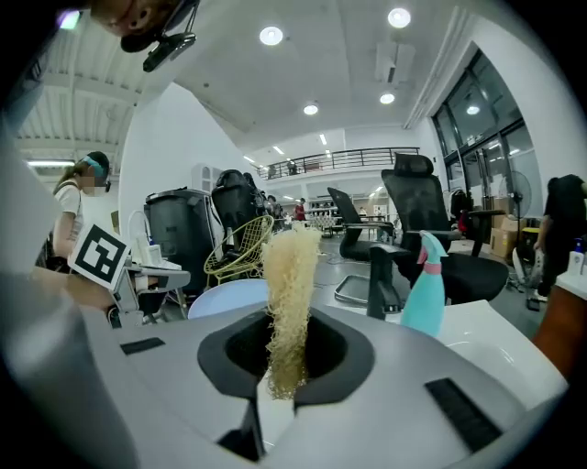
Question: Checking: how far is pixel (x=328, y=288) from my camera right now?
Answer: 1305 millimeters.

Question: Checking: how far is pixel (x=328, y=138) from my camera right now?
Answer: 5079 millimeters.

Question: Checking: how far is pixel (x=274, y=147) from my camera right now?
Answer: 6024 millimeters.

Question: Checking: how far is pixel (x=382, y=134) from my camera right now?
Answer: 4076 millimeters.

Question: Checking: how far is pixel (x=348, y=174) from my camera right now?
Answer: 4810 millimeters.

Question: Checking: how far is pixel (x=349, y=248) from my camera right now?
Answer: 1066 millimeters.

